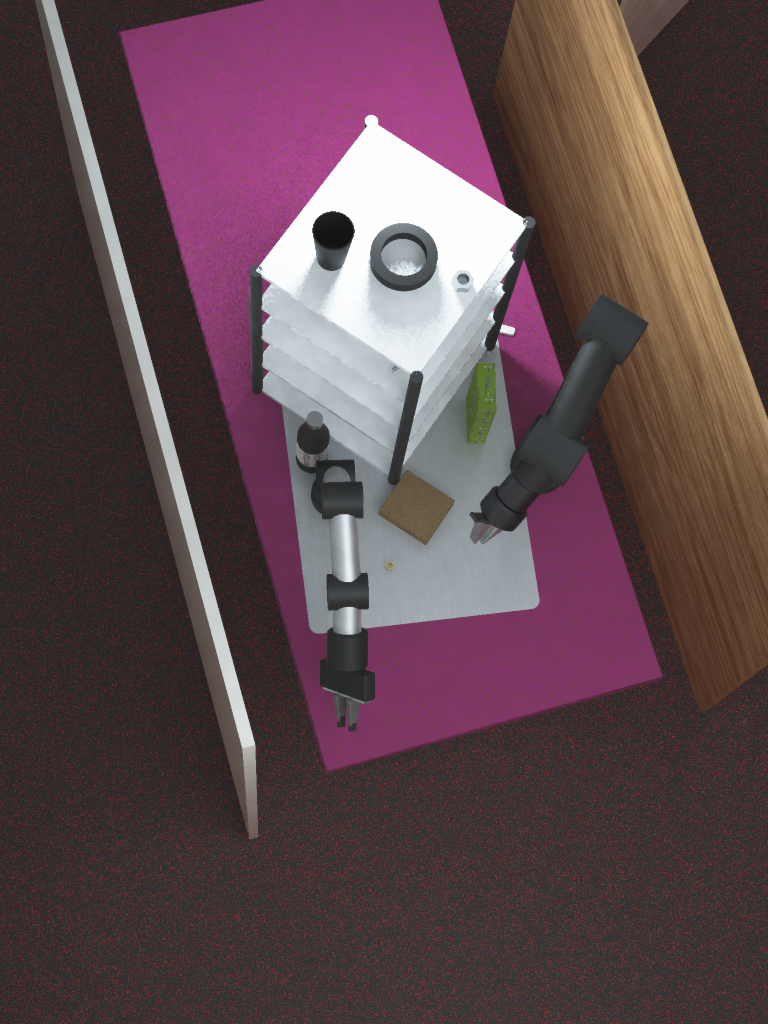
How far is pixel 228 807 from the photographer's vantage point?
3.973 meters

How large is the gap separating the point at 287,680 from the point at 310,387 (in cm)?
90.6

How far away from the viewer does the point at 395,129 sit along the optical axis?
12.182 feet

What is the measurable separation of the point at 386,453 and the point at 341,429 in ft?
0.322

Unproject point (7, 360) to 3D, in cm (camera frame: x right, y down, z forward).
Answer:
(-86.8, -34.9, 422.7)

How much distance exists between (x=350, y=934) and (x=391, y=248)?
63.29 inches

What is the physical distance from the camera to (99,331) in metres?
4.261

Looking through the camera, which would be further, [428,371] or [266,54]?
[266,54]

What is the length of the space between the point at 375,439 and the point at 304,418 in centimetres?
20.7

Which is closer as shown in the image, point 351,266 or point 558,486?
point 351,266

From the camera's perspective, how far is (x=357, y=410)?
338.1 centimetres

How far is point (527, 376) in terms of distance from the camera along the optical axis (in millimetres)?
3581

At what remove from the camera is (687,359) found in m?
3.557

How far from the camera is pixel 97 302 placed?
14.044 ft

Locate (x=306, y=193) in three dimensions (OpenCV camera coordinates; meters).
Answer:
(-0.155, -0.636, 3.661)

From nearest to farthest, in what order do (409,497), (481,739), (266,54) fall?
(409,497), (266,54), (481,739)

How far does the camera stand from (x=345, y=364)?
3120 mm
